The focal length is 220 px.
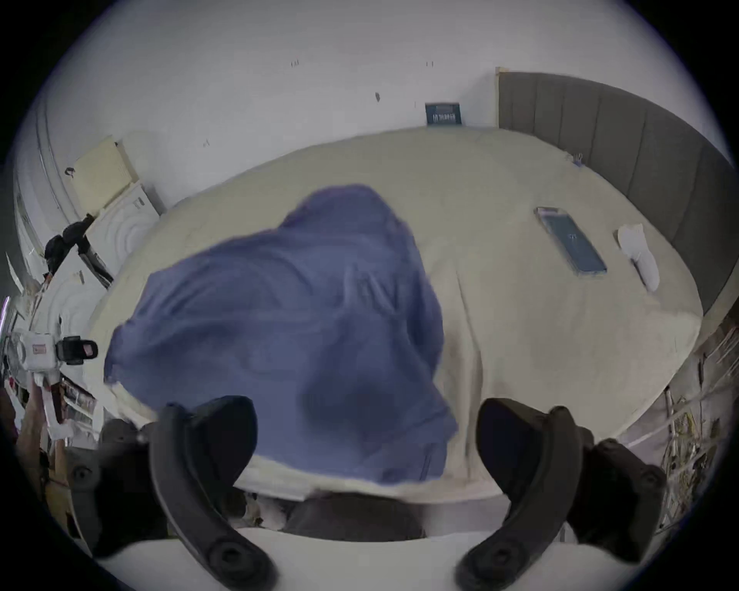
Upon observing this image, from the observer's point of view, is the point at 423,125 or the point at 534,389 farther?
the point at 423,125

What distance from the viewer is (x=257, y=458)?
0.152 metres

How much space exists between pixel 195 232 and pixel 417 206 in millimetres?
602

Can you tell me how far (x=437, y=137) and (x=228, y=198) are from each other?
773 millimetres

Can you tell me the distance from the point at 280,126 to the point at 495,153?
100.3 cm

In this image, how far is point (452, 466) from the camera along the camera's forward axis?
125mm

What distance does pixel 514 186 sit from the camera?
328 millimetres

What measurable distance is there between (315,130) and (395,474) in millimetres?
1245

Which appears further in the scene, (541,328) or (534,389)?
(541,328)

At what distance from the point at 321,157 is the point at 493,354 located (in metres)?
0.786

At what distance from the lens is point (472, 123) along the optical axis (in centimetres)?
80.5

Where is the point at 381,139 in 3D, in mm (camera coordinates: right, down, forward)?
(45, -598, 701)

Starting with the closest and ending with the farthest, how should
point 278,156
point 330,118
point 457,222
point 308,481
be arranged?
point 308,481
point 457,222
point 330,118
point 278,156

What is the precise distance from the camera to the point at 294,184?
20.22 inches

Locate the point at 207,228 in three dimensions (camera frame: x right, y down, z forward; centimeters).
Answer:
(-44.3, -18.5, 47.3)

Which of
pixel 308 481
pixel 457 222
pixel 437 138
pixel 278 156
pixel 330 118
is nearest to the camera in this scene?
pixel 308 481

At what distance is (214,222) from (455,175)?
619 mm

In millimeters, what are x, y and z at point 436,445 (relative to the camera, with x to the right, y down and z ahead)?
(50, 111, 133)

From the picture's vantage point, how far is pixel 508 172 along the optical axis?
36.4 cm

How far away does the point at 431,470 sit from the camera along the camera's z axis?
12.5cm

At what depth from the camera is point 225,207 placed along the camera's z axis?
1.816 feet

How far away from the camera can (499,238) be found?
255 mm

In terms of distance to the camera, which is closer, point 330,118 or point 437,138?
point 437,138
